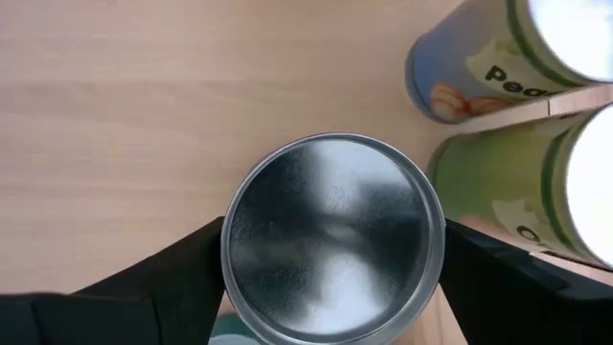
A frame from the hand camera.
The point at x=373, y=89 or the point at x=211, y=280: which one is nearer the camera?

The point at x=211, y=280 is closest.

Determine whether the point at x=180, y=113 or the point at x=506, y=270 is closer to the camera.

Going with the point at x=506, y=270.

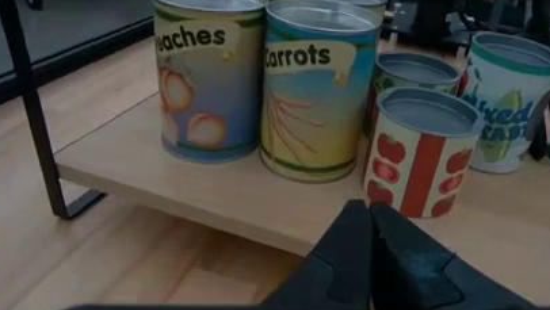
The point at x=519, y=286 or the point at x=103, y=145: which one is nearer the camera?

The point at x=519, y=286 is closest.

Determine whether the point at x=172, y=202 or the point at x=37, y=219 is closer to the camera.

Going with the point at x=172, y=202.

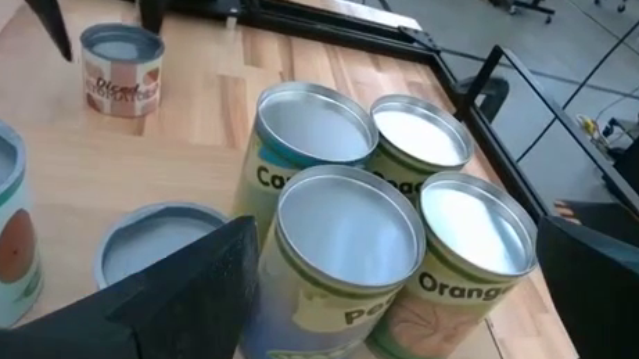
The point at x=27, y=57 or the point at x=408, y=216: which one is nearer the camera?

The point at x=408, y=216 is closest.

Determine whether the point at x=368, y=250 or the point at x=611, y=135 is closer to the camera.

Going with the point at x=368, y=250.

